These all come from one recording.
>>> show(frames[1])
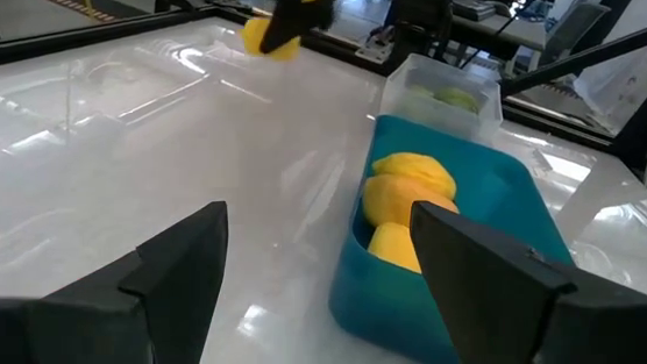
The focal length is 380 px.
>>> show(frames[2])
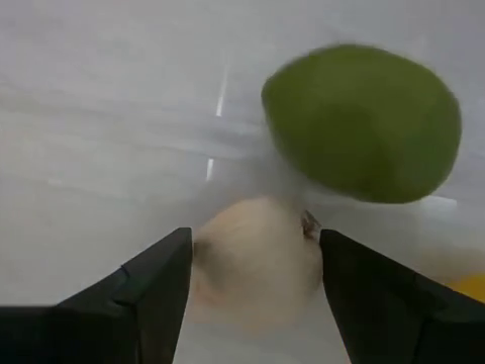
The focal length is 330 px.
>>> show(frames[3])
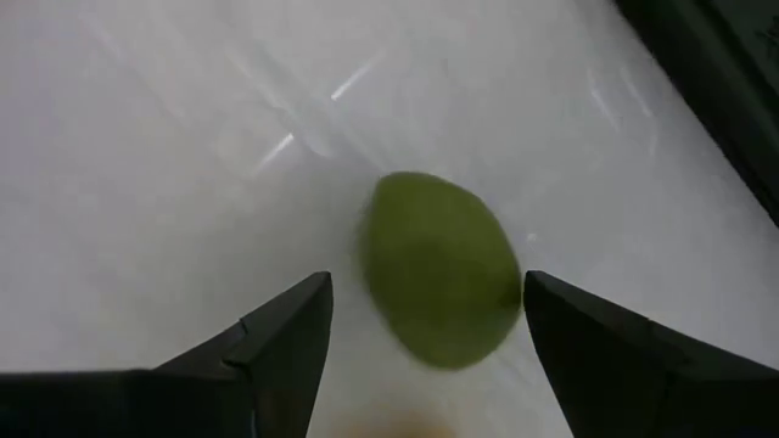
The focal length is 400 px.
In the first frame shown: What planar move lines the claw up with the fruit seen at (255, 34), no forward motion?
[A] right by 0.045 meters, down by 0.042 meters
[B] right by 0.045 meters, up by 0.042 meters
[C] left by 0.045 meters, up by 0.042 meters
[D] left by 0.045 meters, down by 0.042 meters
[C]
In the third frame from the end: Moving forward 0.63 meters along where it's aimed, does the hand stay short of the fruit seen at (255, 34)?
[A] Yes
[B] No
[B]
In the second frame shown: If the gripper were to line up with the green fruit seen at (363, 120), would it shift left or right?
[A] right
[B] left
[A]
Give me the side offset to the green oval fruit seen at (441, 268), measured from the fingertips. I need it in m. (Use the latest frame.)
Right by 0.003 meters
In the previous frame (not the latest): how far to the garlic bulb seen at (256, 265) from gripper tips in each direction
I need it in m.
Left by 0.001 meters, down by 0.007 meters, back by 0.005 meters
